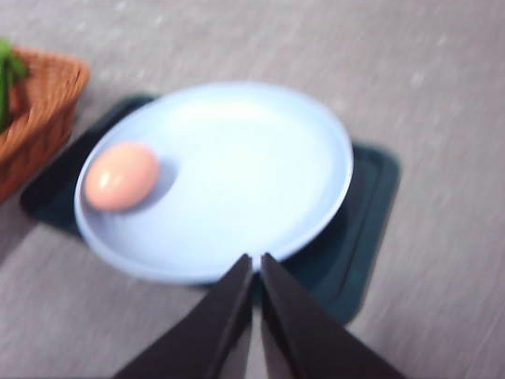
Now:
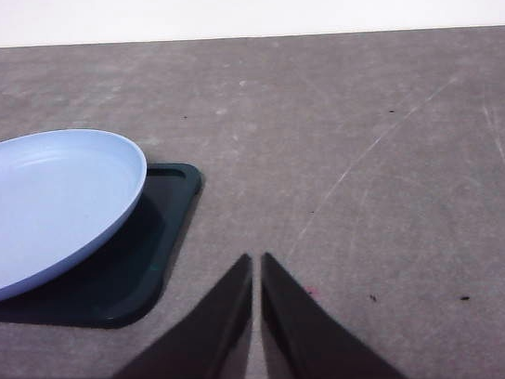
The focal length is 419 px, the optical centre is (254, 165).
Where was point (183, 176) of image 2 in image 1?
[380, 164]
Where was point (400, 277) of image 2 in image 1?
out of view
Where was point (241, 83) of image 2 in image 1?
[441, 41]
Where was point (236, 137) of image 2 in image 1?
[437, 119]
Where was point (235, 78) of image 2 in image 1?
[432, 32]
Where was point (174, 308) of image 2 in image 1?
[378, 328]
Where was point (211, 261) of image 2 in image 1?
[415, 280]
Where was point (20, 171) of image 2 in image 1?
[213, 121]
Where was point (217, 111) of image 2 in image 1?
[413, 78]
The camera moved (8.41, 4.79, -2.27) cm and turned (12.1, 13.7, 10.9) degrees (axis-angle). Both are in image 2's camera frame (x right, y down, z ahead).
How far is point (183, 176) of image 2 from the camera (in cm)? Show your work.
Same point in image 1: (380, 164)
Lens distortion: small
Corrected for the turn = (380, 164) rotated by (-12.1, -13.7, -10.9) degrees = (284, 238)
Shift in x = 284 - 183 = 101 px
Pixels from centre = 284 - 254 = 30 px
Depth = (focal length * move right - pixels from centre * move ahead) / shift = (419 * 8.41 - 30 * (-2.27)) / 101 = (3523.79 - (-68.1)) / 101 = 3591.89 / 101 = 35.6 cm
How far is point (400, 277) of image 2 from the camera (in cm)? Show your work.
Same point in image 1: out of view, so can't triangulate
Depth ~ 26.3 cm
